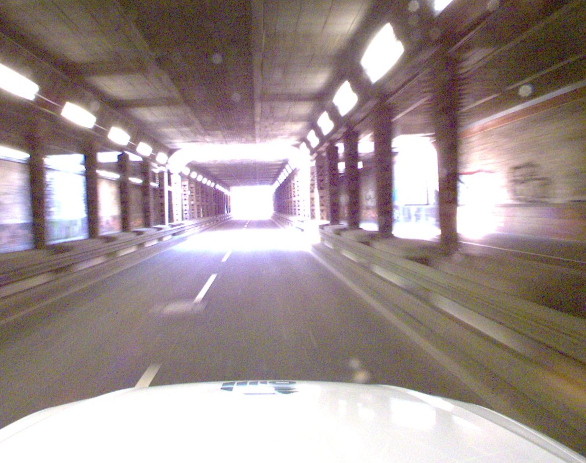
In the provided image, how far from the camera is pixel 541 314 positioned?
395cm

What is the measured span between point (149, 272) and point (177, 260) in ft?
8.86

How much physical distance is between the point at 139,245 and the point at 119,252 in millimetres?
3382

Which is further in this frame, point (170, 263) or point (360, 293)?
point (170, 263)

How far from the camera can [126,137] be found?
1561 centimetres

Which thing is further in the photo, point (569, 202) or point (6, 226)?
point (6, 226)

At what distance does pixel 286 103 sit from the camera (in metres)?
14.3

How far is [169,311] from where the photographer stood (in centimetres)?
700

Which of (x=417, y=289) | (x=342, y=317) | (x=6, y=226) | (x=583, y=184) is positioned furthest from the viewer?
(x=6, y=226)

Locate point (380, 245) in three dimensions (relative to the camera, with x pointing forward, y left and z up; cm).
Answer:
(907, -164, -24)

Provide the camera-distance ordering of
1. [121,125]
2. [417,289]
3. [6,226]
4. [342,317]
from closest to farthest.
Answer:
[342,317], [417,289], [121,125], [6,226]

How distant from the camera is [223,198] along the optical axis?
6409cm

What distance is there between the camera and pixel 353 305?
735cm

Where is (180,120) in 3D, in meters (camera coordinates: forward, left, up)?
(16.25, 4.16, 3.98)

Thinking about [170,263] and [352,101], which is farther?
[170,263]

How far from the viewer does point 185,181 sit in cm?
3110

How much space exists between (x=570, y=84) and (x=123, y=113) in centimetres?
1331

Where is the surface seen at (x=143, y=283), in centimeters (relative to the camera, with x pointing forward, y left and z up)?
(1000, 334, -112)

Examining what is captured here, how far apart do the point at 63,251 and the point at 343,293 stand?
22.4 ft

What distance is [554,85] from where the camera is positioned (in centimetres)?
1354

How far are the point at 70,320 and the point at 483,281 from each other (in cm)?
555

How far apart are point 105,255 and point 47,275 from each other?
157 inches

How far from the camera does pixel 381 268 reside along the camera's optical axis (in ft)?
29.9
